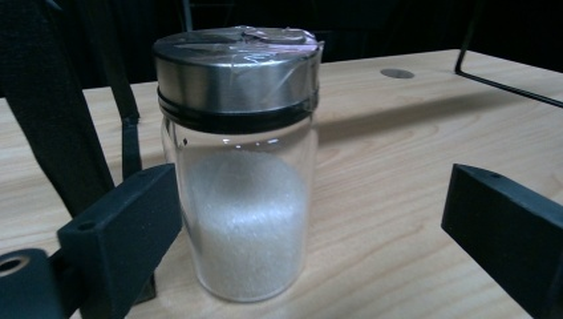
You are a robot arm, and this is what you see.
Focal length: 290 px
> Find the distance between pixel (298, 295) and the camera.
6.3 inches
> Find the distance between pixel (132, 36) and the camera.
63.1 inches
> Find the distance between pixel (457, 285) and the camera.
6.5 inches
> Find the distance between pixel (421, 305) and the camera.
6.1 inches
> Find the distance between pixel (379, 279) and the camera.
6.6 inches
> Find the distance between pixel (420, 273) and the camera.
6.8 inches
